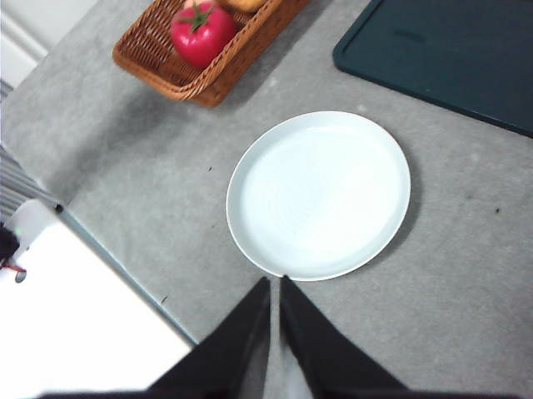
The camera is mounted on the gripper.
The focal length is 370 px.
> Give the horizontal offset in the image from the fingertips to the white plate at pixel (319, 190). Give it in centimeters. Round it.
right 5 cm
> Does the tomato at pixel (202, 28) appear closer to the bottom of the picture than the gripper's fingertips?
no
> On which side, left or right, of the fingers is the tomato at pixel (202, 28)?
left
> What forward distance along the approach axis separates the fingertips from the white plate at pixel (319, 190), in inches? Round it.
about 10 in
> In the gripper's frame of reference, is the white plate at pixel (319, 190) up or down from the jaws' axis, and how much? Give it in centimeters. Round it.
down 6 cm
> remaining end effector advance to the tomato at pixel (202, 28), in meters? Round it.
about 0.41 m
